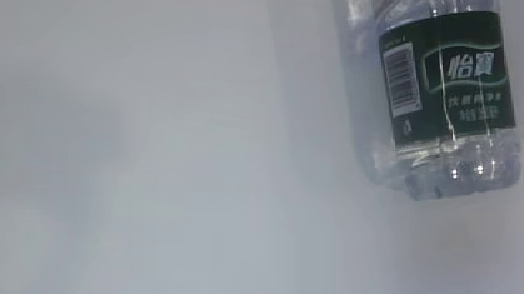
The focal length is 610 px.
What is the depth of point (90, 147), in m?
0.318
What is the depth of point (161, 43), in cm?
32.0
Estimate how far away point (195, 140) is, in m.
0.323
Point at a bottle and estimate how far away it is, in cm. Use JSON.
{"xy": [435, 1], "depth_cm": 27.7}
